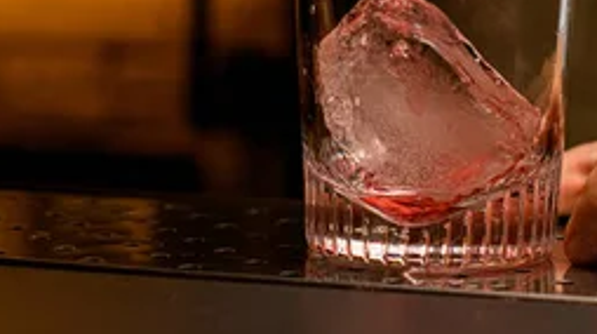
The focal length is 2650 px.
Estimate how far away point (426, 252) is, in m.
0.71
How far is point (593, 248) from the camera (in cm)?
72.7
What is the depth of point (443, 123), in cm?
70.7
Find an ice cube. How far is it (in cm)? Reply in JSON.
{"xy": [417, 109], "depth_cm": 70.9}
